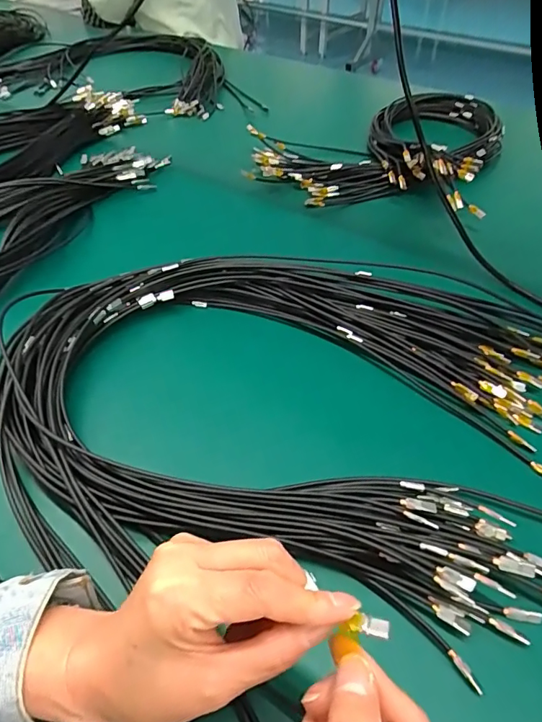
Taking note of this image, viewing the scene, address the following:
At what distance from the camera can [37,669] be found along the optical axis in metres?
0.214

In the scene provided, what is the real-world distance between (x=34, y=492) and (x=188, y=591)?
0.229m

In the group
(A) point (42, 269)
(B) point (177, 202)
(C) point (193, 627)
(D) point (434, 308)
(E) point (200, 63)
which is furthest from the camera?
(E) point (200, 63)

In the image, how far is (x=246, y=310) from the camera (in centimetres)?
50.4

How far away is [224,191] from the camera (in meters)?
0.702

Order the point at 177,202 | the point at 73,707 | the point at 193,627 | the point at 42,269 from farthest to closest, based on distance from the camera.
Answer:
the point at 177,202 → the point at 42,269 → the point at 73,707 → the point at 193,627

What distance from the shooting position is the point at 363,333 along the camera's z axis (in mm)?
456

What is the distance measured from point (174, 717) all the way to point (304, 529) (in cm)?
14.5

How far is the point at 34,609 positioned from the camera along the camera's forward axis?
0.765ft

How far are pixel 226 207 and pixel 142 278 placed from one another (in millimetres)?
259

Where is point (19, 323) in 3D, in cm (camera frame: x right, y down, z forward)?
(-23.6, -3.6, 43.6)

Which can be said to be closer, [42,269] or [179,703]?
[179,703]

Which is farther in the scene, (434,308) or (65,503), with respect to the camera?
(434,308)

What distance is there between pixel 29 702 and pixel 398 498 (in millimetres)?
243

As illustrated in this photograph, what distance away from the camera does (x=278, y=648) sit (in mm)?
195

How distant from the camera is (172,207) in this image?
0.707m

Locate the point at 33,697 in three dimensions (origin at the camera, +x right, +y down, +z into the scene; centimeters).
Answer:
(-10.7, 15.1, 20.9)

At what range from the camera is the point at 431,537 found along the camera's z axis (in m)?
0.310

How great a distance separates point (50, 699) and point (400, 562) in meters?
0.208

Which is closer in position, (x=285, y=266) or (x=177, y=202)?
(x=285, y=266)

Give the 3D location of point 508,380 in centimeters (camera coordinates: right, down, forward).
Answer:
(21.1, 1.7, 41.2)

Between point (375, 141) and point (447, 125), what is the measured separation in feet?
0.589

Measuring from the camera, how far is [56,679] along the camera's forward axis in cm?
21.2
